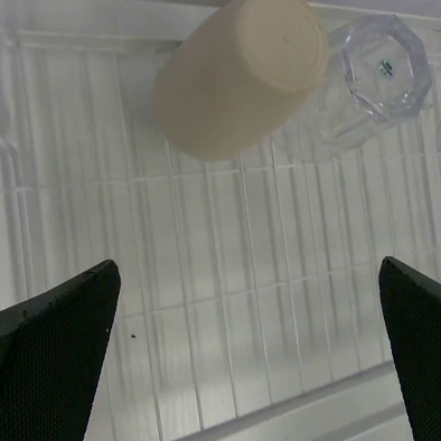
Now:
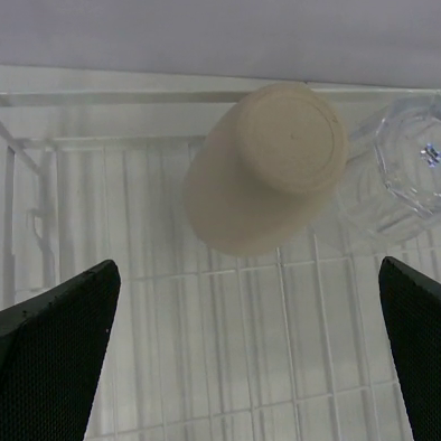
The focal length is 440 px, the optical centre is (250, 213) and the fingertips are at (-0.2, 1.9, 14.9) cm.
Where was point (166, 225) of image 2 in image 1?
[127, 130]
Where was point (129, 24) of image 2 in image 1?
out of view
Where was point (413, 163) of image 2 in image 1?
[373, 74]
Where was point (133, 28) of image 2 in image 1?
out of view
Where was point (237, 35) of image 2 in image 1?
out of view
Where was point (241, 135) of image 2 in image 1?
[242, 32]
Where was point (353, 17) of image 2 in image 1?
out of view
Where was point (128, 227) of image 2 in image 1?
[89, 131]
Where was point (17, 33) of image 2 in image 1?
out of view
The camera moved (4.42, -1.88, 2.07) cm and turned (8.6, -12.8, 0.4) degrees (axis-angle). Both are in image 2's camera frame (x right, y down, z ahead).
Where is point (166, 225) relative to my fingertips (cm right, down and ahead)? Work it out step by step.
In image 1: (127, 130)
Lens distortion: small
Corrected for the turn = (127, 130) rotated by (-8.6, 12.8, -0.4) degrees = (229, 199)
Shift in x = 229 − 166 = 63 px
Pixels from centre = 229 − 250 = -21 px
Depth = (focal length × move right − pixels from centre × move ahead) / shift = (440 × 4.42 − (-21) × 2.07) / 63 = (1944.8 − (-43.47)) / 63 = 1988.27 / 63 = 31.6 cm
Right of the camera = (x − centre x) × depth / focal length = (166 − 250) × 31.6 / 440 = -6.0 cm
Down from the camera = (y − centre y) × depth / focal length = (225 − 213) × 31.6 / 440 = 0.9 cm
From the fingertips = (right, down, depth) − fingertips = (-6.0, 0.9, 31.6) − (-0.2, 1.9, 14.9) = (-5.8, -1.0, 16.7) cm
Between the fingers? no
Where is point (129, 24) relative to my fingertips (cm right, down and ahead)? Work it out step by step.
In image 1: out of view, so can't triangulate
Depth ≈ 28.4 cm
Right of the camera = (x − centre x) × depth / focal length = (129 − 250) × 28.4 / 440 = -7.8 cm
Down from the camera = (y − centre y) × depth / focal length = (24 − 213) × 28.4 / 440 = -12.2 cm
From the fingertips = (right, down, depth) − fingertips = (-7.8, -12.2, 28.4) − (-0.2, 1.9, 14.9) = (-7.6, -14.1, 13.5) cm
Between the fingers? no
